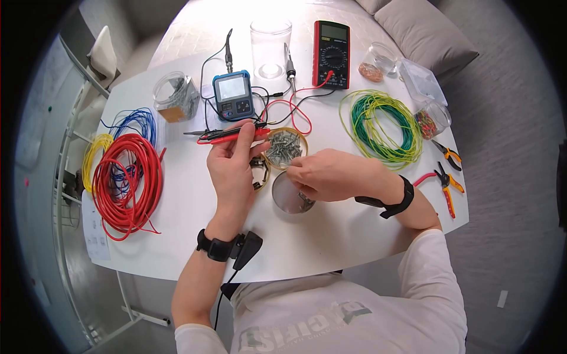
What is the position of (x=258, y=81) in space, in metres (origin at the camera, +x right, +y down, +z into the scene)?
(-0.086, -0.256, 0.390)

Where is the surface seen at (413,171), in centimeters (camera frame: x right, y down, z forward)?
(29.8, -3.5, 38.2)

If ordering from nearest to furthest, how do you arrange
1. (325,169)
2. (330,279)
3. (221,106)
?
(325,169)
(221,106)
(330,279)

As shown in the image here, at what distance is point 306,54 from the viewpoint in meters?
0.416

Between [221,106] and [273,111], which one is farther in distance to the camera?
[273,111]

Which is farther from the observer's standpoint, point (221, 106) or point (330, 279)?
point (330, 279)

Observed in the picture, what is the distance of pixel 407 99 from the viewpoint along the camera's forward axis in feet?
1.413

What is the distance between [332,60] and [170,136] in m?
0.406

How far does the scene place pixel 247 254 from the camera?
0.893 ft

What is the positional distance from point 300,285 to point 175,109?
0.485 m

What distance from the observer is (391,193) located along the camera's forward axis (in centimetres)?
22.9

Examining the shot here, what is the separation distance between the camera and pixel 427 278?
0.641ft

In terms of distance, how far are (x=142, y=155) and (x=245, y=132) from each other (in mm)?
256

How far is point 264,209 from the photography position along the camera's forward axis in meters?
0.328

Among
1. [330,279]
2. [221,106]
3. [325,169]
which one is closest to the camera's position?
[325,169]

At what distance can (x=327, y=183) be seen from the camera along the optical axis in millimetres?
237

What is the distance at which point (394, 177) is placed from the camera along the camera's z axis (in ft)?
0.780

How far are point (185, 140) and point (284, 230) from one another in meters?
0.277

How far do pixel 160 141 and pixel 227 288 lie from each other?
429mm

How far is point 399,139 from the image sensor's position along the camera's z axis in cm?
39.3

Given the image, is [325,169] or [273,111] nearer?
[325,169]

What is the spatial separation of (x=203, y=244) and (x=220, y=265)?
0.050 m

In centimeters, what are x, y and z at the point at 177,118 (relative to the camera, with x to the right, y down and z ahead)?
(-26.3, -15.3, 33.1)
